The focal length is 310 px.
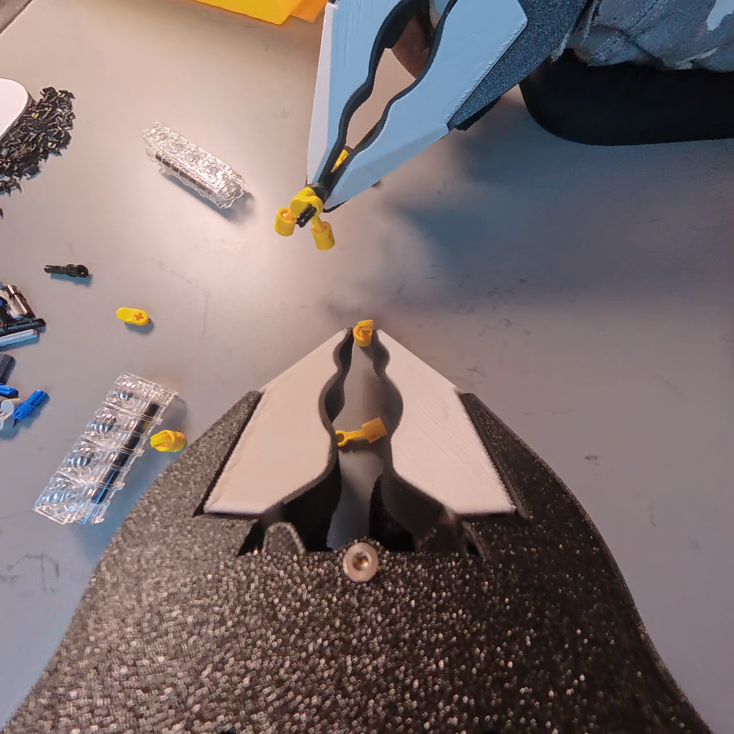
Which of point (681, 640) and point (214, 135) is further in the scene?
point (214, 135)

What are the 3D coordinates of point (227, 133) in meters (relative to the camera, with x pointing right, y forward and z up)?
(-0.099, 0.219, 0.166)

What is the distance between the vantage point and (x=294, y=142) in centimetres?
21.5

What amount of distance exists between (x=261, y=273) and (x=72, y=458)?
0.414ft

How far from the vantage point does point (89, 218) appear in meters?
0.20

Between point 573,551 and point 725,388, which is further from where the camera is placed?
point 725,388

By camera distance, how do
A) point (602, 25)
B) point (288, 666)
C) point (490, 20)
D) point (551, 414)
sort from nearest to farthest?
point (288, 666)
point (490, 20)
point (551, 414)
point (602, 25)

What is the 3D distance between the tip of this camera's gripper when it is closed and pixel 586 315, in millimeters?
124

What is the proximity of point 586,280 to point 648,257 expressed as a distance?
42 mm

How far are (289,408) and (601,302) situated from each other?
182 millimetres

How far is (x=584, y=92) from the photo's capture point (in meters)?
0.20

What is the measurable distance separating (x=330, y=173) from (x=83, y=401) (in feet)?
0.56

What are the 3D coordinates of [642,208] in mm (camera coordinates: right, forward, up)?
(171, 192, 99)

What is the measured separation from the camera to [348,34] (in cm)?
11.7

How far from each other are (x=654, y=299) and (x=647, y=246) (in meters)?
0.04

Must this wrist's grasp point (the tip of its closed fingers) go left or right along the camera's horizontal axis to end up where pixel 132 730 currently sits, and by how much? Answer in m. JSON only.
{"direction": "left", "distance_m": 0.028}

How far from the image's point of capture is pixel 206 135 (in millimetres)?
218

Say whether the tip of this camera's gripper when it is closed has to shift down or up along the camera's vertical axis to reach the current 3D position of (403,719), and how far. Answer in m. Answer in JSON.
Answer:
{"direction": "down", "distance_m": 0.057}

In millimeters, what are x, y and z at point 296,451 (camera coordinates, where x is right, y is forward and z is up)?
(-18, 77, -21)

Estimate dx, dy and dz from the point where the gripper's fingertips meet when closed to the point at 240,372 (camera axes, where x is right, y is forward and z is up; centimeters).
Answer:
(-6.8, 1.2, -1.8)

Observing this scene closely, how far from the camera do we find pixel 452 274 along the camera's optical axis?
0.18 meters

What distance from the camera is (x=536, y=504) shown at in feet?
0.21

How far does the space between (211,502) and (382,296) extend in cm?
13.8

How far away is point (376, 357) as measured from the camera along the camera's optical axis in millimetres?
129

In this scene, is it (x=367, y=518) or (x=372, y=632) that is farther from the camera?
(x=367, y=518)

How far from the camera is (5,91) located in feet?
0.75

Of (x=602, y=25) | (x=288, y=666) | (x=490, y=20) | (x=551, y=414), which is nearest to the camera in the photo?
(x=288, y=666)
